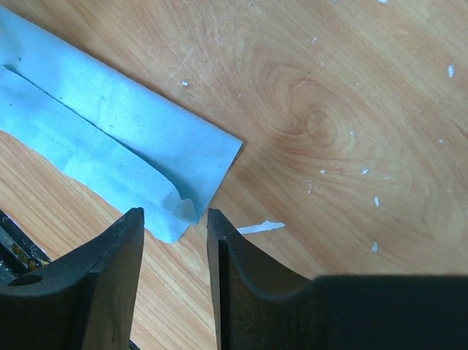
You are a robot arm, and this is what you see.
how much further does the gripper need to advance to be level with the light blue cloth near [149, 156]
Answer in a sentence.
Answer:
Projected onto the approach axis, the distance from the fingertips to the light blue cloth near [149, 156] comes to 33 millimetres.
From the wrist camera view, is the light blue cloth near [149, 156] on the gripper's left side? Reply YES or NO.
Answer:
YES
